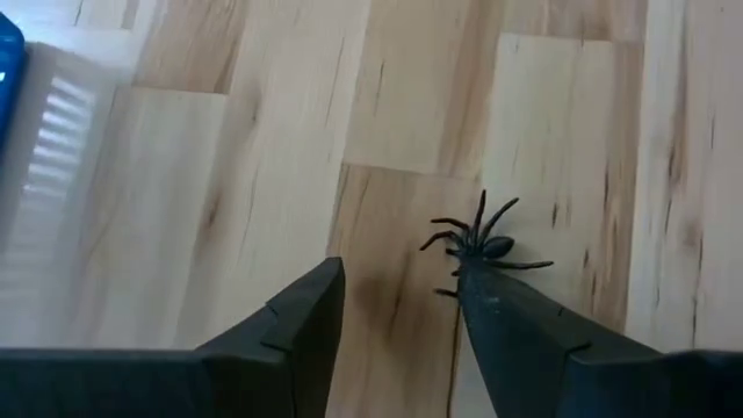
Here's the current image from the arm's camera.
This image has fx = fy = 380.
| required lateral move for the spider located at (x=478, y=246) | Right |
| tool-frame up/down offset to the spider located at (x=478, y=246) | Up by 16 millimeters |
